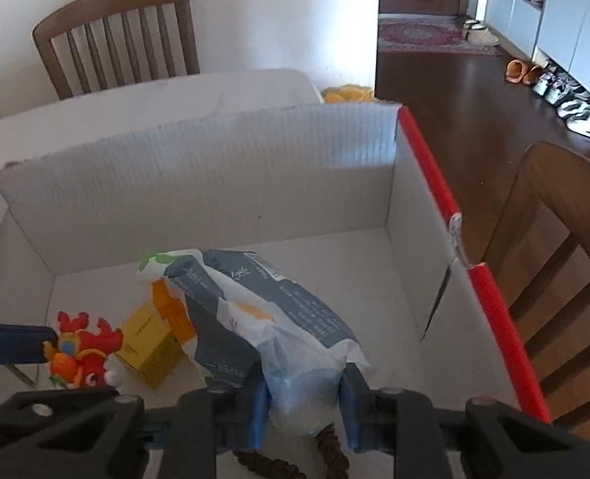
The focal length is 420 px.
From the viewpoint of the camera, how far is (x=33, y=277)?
273 mm

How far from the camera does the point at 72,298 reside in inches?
11.47

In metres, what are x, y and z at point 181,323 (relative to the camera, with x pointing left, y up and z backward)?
(0.043, -0.031, -0.152)

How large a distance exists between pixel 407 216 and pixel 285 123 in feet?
0.304

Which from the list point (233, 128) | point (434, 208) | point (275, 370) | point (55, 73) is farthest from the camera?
point (55, 73)

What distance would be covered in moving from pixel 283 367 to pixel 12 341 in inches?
4.85

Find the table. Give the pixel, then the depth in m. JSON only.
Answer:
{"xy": [241, 89], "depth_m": 0.478}

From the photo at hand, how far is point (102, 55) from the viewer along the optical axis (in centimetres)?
103.5

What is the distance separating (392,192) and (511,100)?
2.015m

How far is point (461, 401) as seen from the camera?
182mm

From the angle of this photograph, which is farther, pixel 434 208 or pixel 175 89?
pixel 175 89

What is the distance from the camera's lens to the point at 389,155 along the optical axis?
0.864 ft

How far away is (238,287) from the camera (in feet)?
0.463

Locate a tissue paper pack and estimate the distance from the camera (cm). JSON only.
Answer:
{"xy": [281, 328], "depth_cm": 12.7}

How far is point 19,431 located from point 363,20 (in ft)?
4.229

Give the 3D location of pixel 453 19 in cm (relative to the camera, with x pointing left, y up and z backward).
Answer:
(-109.3, 157.7, -253.1)

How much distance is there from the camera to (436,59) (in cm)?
216.1

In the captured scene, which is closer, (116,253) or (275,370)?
(275,370)

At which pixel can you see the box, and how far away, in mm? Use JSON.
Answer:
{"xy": [467, 312], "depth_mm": 171}

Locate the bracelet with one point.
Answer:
(305, 464)

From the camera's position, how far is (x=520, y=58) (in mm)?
2111
